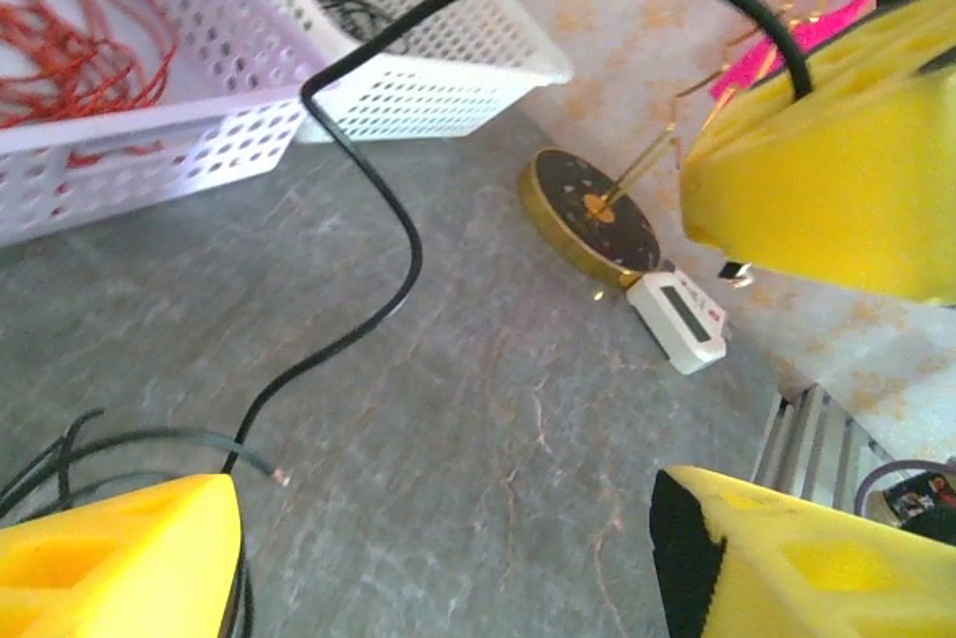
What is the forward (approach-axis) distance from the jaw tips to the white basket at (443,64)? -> 34.8 centimeters.
